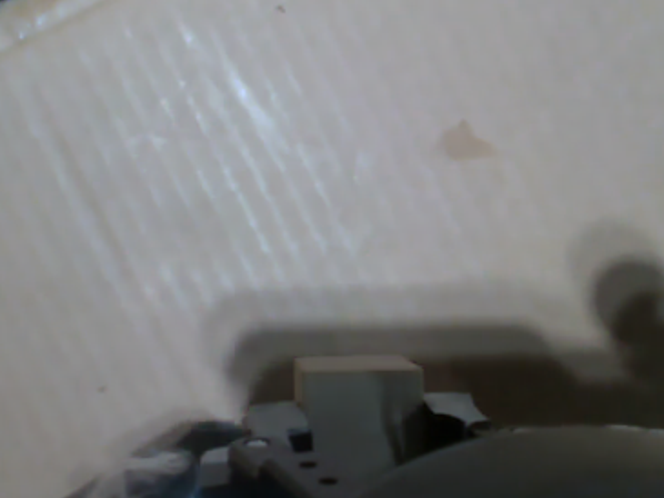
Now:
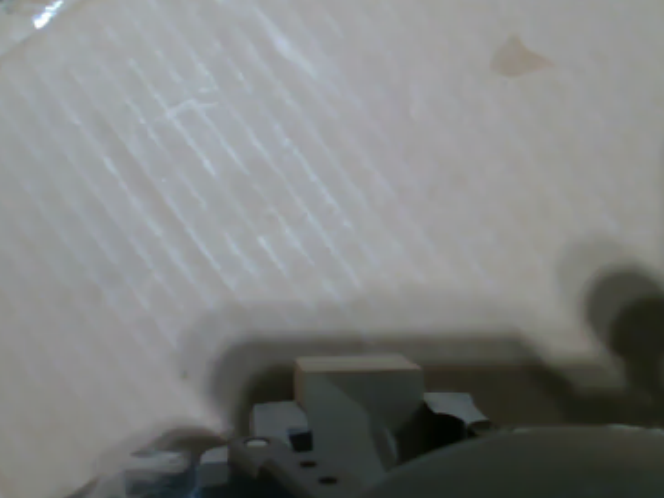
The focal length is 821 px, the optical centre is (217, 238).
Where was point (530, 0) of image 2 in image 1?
[484, 89]
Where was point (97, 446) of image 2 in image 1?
[9, 441]
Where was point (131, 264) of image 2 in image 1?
[69, 277]
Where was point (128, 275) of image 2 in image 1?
[64, 287]
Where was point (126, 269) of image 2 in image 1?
[63, 281]
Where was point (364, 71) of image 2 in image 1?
[316, 131]
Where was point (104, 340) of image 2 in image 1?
[32, 344]
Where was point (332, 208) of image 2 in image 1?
[264, 255]
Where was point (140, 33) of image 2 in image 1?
[112, 62]
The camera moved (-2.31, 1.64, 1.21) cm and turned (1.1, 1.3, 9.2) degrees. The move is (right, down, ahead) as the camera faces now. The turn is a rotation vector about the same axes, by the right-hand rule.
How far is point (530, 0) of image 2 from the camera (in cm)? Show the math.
In image 1: (484, 89)
Lens distortion: small
With the camera's turn undone = (484, 89) rotated by (-1.1, -1.3, -9.2) degrees = (437, 67)
Disparity in x = 437 - 530 = -93 px
Pixels from centre = 437 - 217 = 220 px
Depth = (focal length * move right - pixels from centre * move ahead) / disparity = (821 * (-2.31) - 220 * 1.21) / (-93) = (-1896.51 - 266.2) / (-93) = -2162.71 / (-93) = 23.3 cm
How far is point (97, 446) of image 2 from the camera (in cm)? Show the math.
In image 1: (9, 441)
Lens distortion: small
With the camera's turn undone = (9, 441) rotated by (-1.1, -1.3, -9.2) degrees = (25, 491)
Disparity in x = 25 - 97 = -72 px
Pixels from centre = 25 - 217 = -192 px
Depth = (focal length * move right - pixels from centre * move ahead) / disparity = (821 * (-2.31) - (-192) * 1.21) / (-72) = (-1896.51 - (-232.32)) / (-72) = -1664.19 / (-72) = 23.1 cm
